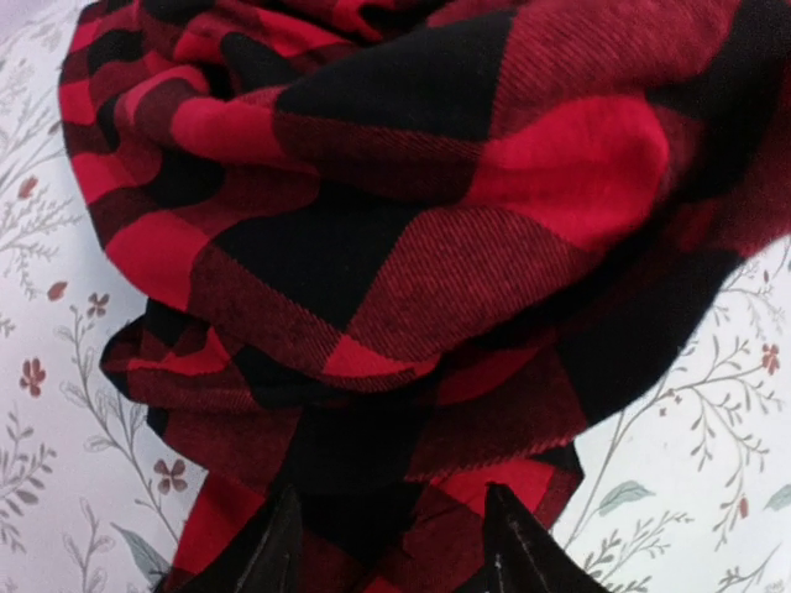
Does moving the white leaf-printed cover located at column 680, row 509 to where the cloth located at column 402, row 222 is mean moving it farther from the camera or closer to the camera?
closer

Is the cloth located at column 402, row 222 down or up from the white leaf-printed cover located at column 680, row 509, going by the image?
up

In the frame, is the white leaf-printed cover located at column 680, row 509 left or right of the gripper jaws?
right

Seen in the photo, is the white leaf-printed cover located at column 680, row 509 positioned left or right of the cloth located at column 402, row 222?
right

